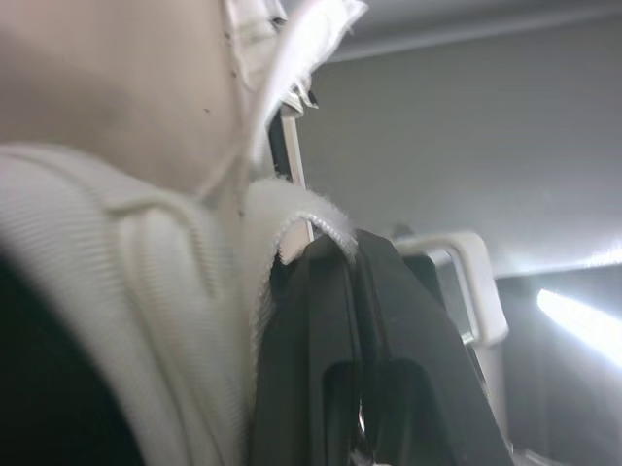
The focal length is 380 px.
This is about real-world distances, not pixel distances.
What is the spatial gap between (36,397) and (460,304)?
0.14 metres

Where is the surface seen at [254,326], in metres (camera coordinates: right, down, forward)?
(-0.011, 0.018, 0.070)

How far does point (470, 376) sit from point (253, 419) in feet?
0.11

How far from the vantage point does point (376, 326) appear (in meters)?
0.06

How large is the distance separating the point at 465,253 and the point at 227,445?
0.397 feet

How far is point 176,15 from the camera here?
249mm

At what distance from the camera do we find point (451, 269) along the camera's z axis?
15.2 cm

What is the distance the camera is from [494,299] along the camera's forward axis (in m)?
0.15

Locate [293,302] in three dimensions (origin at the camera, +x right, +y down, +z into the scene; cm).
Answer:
(-0.4, 1.2, 6.4)

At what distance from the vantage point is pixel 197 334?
0.208ft

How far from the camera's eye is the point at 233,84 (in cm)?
34.7

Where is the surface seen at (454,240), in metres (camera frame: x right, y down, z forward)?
(0.057, 0.004, 0.155)

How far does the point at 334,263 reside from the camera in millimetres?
71

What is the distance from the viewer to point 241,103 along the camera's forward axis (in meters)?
0.36

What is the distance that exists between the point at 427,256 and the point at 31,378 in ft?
0.43

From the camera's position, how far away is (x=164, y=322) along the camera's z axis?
0.205 feet

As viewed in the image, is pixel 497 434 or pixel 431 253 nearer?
pixel 497 434
